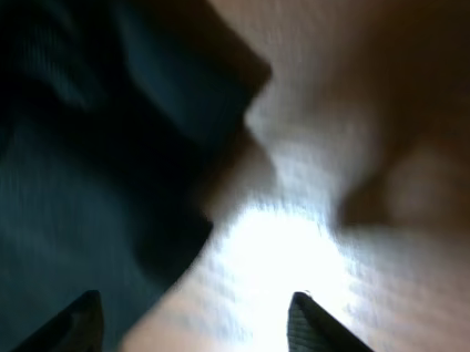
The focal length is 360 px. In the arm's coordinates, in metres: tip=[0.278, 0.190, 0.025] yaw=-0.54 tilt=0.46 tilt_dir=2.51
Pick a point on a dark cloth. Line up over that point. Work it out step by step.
Dark cloth: pixel (40, 118)
Where the gripper would land: (243, 252)
Offset right in the picture ~ -0.075 m
Offset up in the picture ~ 0.042 m
Picture right, in the arm's axes = (cos(yaw), sin(yaw)) = (cos(-0.54), sin(-0.54)) = (0.858, -0.514)
Picture up, in the arm's axes = (-sin(yaw), cos(yaw)) = (0.514, 0.858)
Move = offset right * picture right + offset up * picture up = -0.075 * (0.858, -0.514) + 0.042 * (0.514, 0.858) = (-0.043, 0.075) m
Goal = tip + move = (0.278, 0.190) + (-0.043, 0.075) = (0.235, 0.265) m
Length of the move = sqrt((-0.043)**2 + 0.075**2) = 0.086 m
Lined up before moving (within 0.02 m)? 0.086 >= 0.02, so no
